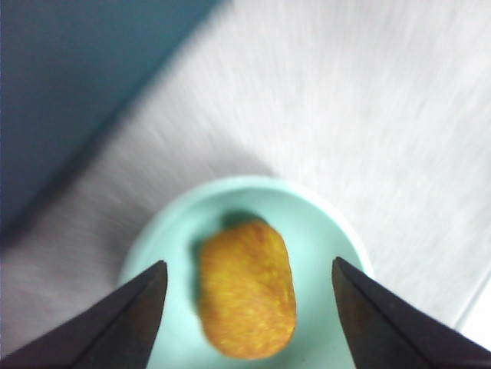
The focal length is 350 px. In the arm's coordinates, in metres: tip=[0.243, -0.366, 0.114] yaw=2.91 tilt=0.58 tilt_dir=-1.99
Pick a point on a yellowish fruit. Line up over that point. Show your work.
Yellowish fruit: at (247, 299)
Going straight down, the gripper lands at: (241, 266)
Offset right in the picture ~ 0.003 m
Offset up in the picture ~ -0.016 m
Picture right, in the arm's axes = (cos(yaw), sin(yaw)) = (cos(2.91), sin(2.91)) = (-0.973, 0.230)
Picture up, in the arm's axes = (-sin(yaw), cos(yaw)) = (-0.230, -0.973)
Move = offset right * picture right + offset up * picture up = 0.003 * (-0.973, 0.230) + (-0.016) * (-0.230, -0.973) = (0.001, 0.016) m
Goal = tip + move = (0.243, -0.366) + (0.001, 0.016) = (0.244, -0.350) m
Distance to move = sqrt(0.001**2 + 0.016**2) = 0.016 m
Lined up already (within 0.02 m)? 0.016 < 0.02, so yes
